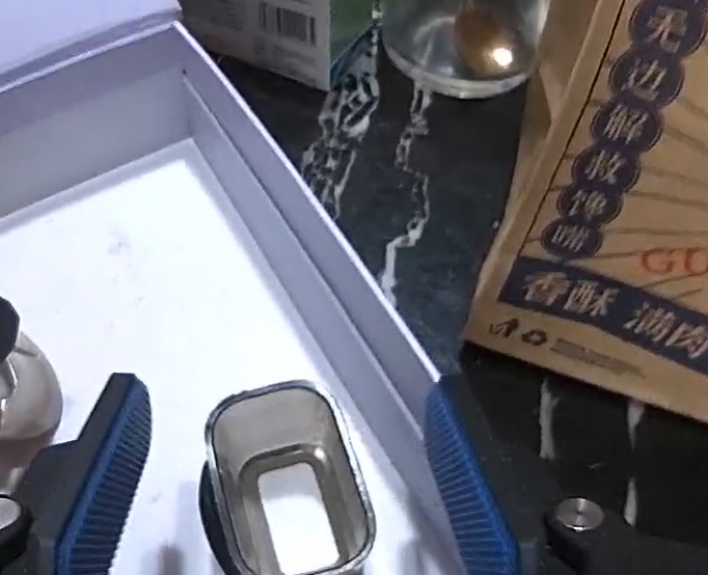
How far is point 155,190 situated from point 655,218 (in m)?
0.17

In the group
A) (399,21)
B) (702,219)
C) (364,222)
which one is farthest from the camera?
(399,21)

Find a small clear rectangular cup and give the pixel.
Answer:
(287,492)

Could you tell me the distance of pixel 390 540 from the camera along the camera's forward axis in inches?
6.51

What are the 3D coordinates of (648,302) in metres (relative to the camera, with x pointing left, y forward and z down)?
(-0.077, 0.155, 0.005)

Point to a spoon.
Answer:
(487, 42)

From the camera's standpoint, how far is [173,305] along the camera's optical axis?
0.20 metres

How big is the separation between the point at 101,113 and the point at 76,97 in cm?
1.3

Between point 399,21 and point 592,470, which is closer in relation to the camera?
point 592,470

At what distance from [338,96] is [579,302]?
0.15 metres

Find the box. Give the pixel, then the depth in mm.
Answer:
(270, 189), 180 mm

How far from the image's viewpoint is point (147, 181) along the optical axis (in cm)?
22.8

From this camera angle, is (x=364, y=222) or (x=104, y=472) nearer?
(x=104, y=472)

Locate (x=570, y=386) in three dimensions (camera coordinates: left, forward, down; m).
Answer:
(-0.069, 0.194, 0.032)

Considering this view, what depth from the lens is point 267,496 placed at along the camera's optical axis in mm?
171

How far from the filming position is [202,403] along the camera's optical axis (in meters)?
0.18

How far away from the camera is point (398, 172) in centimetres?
24.1

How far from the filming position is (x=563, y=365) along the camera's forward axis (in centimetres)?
18.8

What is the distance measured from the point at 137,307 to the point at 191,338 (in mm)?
22

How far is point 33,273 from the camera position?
0.672 feet
